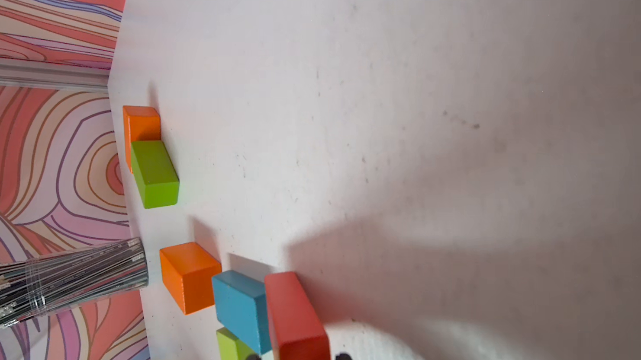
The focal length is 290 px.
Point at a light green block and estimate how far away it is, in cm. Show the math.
Pixel: (156, 180)
Edges: (144, 141), (165, 205)
Span in the image = sqrt((165 - 144)^2 + (205 - 141)^2) = 67 px
Actual span: about 6.5 cm
Distance = focal length * actual span / span in the image = 290 * 6.5 / 67 = 28.1 cm
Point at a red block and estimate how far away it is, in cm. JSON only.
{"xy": [295, 328], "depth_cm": 9.5}
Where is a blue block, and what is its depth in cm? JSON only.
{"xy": [237, 292], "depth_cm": 16.3}
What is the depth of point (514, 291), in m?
0.069
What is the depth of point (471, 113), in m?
0.071
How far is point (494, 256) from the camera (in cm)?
7.2
